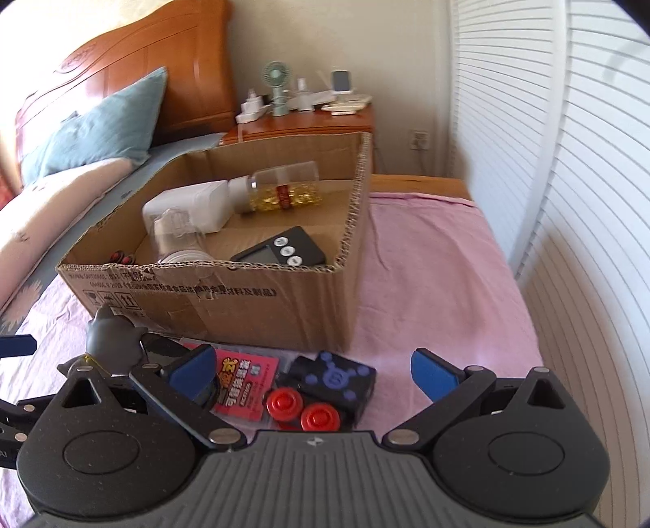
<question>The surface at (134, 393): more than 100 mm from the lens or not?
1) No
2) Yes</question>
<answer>1</answer>
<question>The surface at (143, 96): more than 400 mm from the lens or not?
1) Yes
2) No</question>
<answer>1</answer>
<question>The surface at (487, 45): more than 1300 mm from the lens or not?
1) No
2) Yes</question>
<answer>1</answer>
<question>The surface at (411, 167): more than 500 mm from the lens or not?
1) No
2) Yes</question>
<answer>2</answer>
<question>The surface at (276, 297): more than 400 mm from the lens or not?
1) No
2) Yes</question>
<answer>1</answer>
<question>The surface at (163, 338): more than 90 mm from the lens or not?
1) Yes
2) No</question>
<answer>1</answer>
